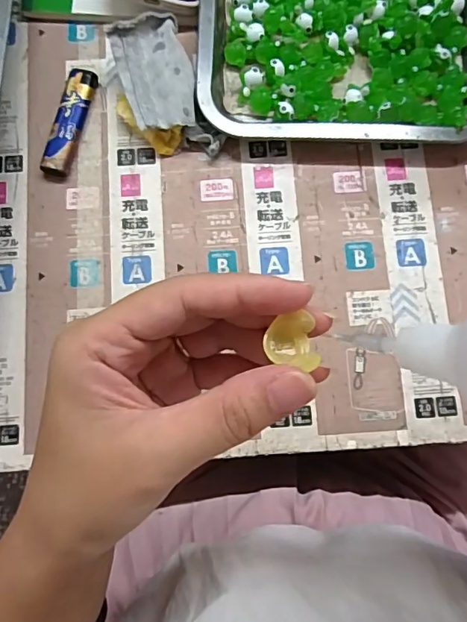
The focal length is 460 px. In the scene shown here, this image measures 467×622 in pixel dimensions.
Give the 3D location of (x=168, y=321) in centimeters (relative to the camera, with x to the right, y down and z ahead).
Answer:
(-2.2, 0.4, 15.5)

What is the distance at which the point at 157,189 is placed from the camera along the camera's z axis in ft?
1.094

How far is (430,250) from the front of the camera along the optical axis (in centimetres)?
32.7

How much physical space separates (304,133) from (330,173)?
0.112 feet

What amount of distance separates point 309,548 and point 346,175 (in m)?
0.245

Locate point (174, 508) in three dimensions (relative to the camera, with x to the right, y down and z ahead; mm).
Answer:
(-44, 149, 350)

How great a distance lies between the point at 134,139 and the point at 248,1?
13.6cm

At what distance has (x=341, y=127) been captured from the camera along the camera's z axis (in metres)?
0.324

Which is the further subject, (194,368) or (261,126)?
(261,126)

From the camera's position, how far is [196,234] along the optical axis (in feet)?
1.071

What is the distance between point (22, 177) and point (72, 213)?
0.156 feet

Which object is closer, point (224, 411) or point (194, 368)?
point (224, 411)

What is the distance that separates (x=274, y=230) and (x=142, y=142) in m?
0.117

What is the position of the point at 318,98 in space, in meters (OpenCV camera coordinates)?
(0.061, -0.151, 0.331)

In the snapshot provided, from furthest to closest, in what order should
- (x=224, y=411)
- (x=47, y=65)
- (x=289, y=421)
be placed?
1. (x=47, y=65)
2. (x=289, y=421)
3. (x=224, y=411)

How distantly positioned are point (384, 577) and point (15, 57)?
0.418 meters

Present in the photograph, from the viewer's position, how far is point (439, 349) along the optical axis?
5.04 inches

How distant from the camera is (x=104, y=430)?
150 mm

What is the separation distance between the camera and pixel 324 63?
33.9cm

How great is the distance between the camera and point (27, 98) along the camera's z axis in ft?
1.136

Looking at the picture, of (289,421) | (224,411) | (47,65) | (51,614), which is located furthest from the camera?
(47,65)

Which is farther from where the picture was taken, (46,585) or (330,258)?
(330,258)

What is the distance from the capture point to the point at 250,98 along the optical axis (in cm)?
33.4
